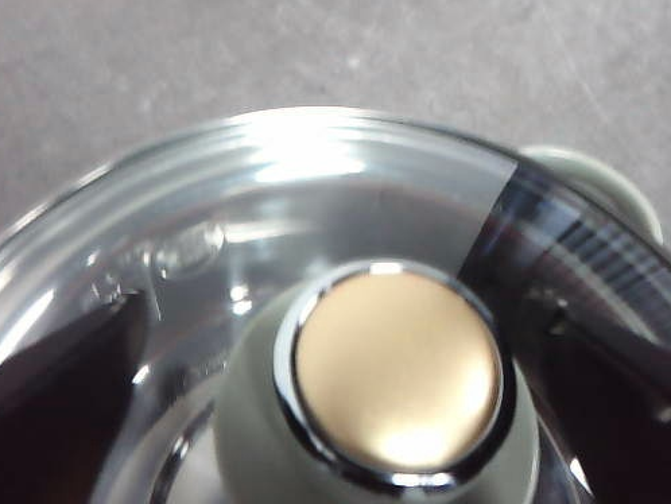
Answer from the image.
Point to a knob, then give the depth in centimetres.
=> (388, 375), 11.5 centimetres
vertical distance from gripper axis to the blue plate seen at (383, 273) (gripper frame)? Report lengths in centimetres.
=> This image doesn't seem to have a blue plate in it.
